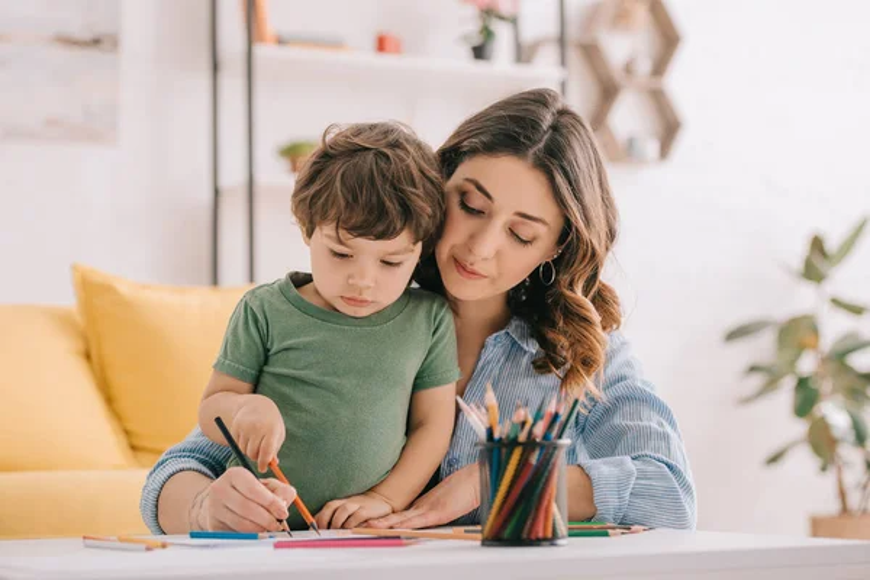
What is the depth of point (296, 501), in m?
1.10
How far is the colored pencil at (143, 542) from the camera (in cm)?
94.0
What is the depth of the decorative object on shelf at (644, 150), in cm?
394.3
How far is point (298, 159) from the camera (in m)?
3.37
